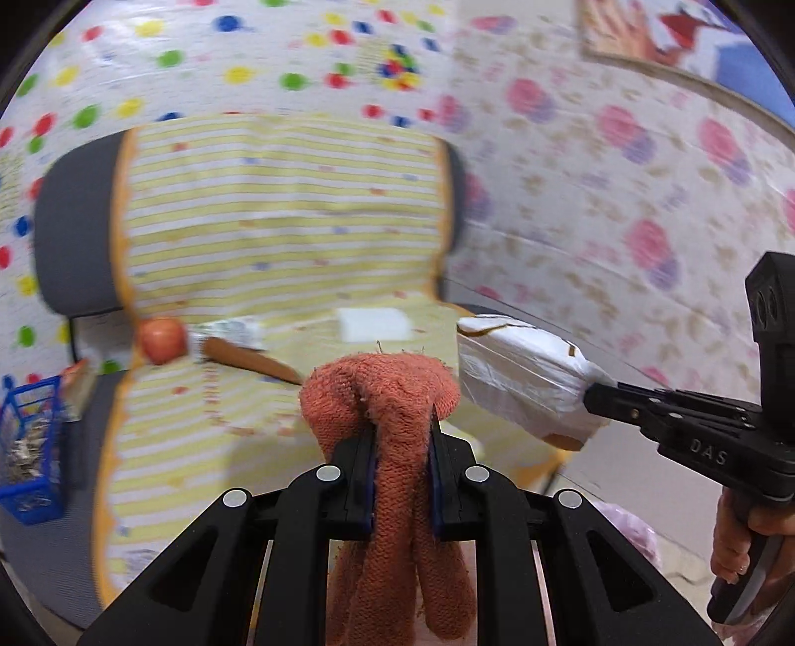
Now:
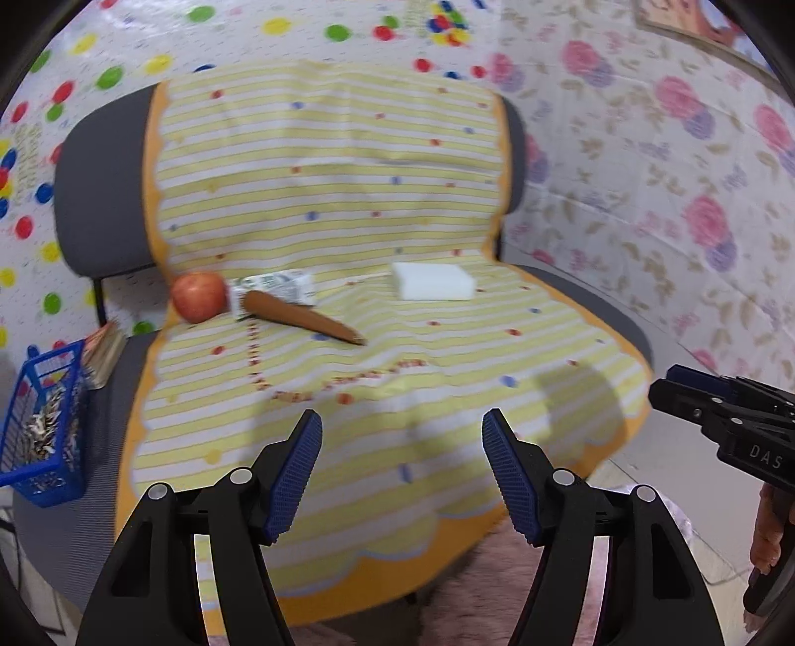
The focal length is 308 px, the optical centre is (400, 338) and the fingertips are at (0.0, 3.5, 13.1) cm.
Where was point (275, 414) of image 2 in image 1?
[230, 446]
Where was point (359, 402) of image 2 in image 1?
[300, 434]
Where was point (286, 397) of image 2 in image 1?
[240, 432]
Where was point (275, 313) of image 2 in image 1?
[229, 357]
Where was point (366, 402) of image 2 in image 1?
[306, 435]
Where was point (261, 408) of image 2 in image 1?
[218, 441]
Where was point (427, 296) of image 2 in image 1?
[368, 339]
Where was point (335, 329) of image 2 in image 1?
[283, 372]
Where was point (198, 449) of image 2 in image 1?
[165, 476]
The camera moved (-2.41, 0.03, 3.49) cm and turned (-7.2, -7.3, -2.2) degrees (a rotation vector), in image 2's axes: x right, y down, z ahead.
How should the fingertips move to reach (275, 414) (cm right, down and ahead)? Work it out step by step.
Same point in image 1: (230, 446)
Lens distortion: too large to triangulate
Depth by eye ≈ 21.5 cm
Right of the camera ≈ -9.5 cm
Down from the camera ≈ 5.8 cm
From the fingertips = (right, down, depth) - fingertips = (-9.5, 5.8, 21.5) - (0.0, 3.5, 13.1) = (-9.5, 2.3, 8.4) cm
Would the fingertips close on that exact spot? no
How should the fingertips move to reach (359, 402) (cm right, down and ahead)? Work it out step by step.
Same point in image 1: (300, 434)
Lens distortion: too large to triangulate
Depth by eye ≈ 21.7 cm
Right of the camera = (x - centre x) · depth / focal length = (359 - 400) · 21.7 / 308 = -2.9 cm
Down from the camera = (y - centre y) · depth / focal length = (402 - 338) · 21.7 / 308 = 4.5 cm
From the fingertips = (right, down, depth) - fingertips = (-2.9, 4.5, 21.7) - (0.0, 3.5, 13.1) = (-2.9, 1.0, 8.6) cm
Would the fingertips close on that exact spot? no
